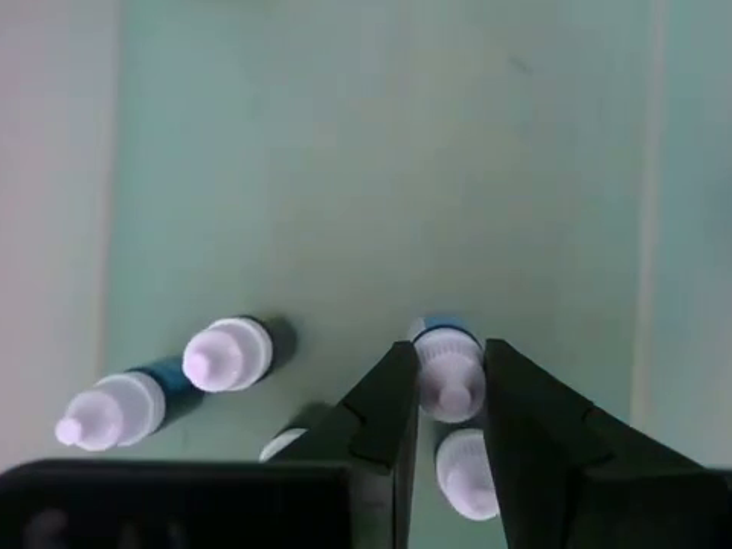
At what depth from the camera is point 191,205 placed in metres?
0.159

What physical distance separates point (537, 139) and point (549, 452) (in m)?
0.115

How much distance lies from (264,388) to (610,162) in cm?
12.9

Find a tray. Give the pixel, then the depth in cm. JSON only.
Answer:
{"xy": [150, 328], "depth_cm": 16.0}

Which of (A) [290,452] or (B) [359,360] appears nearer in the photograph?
(A) [290,452]

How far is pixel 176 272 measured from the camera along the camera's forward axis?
0.523 ft

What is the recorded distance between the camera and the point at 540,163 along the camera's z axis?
5.94 inches

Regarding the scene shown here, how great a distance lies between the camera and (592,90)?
150mm

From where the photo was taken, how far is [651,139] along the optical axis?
0.148 metres

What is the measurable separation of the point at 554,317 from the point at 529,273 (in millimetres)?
16

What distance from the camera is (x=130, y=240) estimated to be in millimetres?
161

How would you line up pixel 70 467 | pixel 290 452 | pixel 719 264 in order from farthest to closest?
pixel 719 264, pixel 290 452, pixel 70 467

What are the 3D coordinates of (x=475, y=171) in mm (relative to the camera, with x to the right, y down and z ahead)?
(34, -32, 152)

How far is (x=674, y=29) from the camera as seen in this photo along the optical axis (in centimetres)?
14.8

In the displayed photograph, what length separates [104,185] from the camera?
0.531 feet

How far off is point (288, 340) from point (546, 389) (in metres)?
0.094

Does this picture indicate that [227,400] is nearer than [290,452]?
No

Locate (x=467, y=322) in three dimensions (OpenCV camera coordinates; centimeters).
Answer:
(3.2, 1.5, 15.2)
